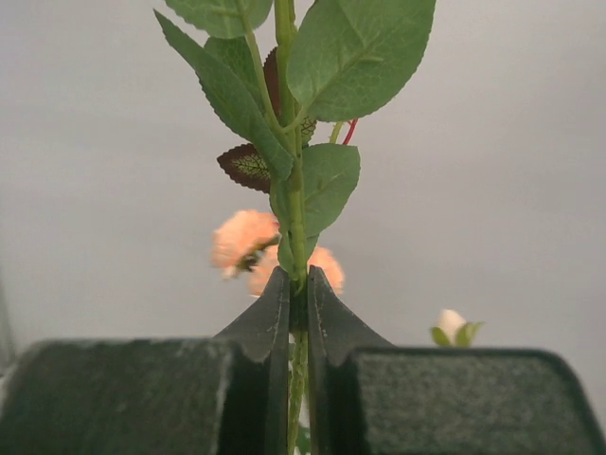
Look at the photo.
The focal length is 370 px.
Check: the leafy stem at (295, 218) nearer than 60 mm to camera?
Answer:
No
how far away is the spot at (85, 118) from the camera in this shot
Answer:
Approx. 60.8 cm
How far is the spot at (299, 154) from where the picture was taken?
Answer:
Approx. 11.4 cm
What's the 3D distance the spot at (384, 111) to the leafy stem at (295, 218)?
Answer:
Approx. 42.0 cm
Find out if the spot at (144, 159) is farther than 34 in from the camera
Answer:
No
